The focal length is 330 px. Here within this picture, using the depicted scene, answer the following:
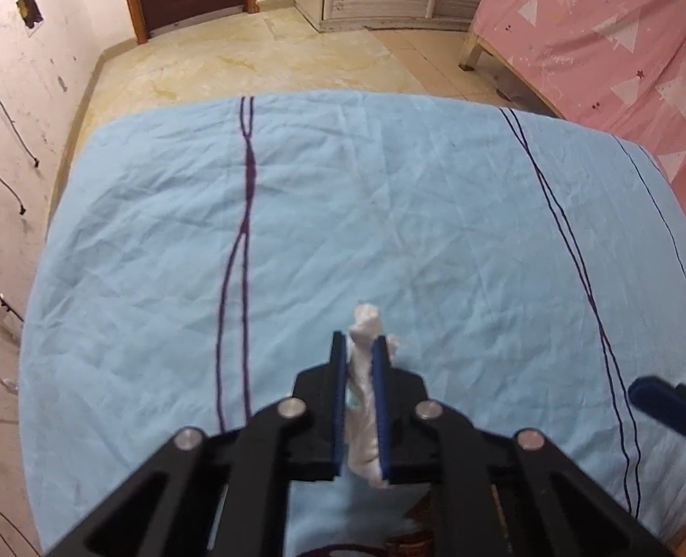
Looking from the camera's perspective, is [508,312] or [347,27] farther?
[347,27]

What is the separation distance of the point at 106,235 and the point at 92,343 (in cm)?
6.3

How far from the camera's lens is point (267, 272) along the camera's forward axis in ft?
0.517

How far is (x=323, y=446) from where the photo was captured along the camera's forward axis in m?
0.072

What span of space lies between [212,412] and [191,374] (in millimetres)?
20

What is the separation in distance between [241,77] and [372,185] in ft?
5.302

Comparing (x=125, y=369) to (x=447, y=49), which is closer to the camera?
(x=125, y=369)

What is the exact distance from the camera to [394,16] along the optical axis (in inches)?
64.50

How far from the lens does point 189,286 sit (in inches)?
5.95

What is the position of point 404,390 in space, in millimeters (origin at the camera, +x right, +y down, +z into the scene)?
(18, 33, 92)

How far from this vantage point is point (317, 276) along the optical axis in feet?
0.521

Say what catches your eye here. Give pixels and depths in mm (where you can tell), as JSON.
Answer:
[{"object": "crumpled white tissue", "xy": [364, 402]}, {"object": "light blue bedsheet", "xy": [406, 209], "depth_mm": 179}, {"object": "floor", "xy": [272, 59], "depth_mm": 1460}]

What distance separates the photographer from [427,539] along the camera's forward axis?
10.0 centimetres

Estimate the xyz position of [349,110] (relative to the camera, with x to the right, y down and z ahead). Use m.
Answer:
(0.003, -0.116, 0.209)

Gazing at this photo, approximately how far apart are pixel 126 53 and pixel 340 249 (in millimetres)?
2562

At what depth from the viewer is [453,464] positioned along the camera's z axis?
6.0 centimetres

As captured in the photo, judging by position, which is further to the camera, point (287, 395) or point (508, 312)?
point (508, 312)

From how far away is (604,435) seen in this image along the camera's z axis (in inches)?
5.05
